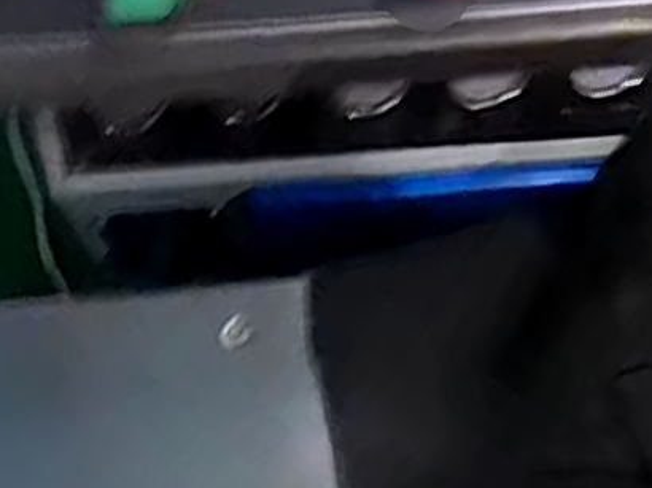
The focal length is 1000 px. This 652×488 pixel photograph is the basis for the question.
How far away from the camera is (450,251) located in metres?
0.571

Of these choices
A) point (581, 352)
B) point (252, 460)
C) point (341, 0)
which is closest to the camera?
point (341, 0)

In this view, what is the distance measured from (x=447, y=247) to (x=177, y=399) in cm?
18.1

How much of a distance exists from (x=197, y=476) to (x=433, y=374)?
155mm

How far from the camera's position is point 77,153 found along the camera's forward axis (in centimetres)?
66.9

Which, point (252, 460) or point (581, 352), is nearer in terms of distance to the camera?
point (581, 352)

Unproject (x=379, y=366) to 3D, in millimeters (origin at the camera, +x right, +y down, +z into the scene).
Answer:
(28, 65, 538)

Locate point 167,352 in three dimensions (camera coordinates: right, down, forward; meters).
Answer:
(-0.096, 0.065, 0.599)

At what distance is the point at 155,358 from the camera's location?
59.9cm

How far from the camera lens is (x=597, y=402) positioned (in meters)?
0.502

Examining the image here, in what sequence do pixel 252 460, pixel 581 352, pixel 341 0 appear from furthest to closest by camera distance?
pixel 252 460 > pixel 581 352 > pixel 341 0

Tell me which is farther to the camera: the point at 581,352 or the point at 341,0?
the point at 581,352

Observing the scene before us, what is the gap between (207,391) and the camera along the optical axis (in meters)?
0.585

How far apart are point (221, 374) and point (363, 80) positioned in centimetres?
20.6

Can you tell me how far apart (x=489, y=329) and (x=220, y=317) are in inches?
6.48

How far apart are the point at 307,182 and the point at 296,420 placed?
0.199 m

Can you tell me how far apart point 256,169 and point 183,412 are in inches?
7.47

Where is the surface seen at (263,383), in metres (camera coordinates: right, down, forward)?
(-0.037, 0.080, 0.576)

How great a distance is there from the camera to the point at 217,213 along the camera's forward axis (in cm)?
75.8

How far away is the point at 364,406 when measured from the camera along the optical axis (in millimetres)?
549

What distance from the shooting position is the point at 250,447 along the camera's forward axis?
22.52 inches

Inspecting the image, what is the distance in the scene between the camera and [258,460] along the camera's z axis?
571 mm
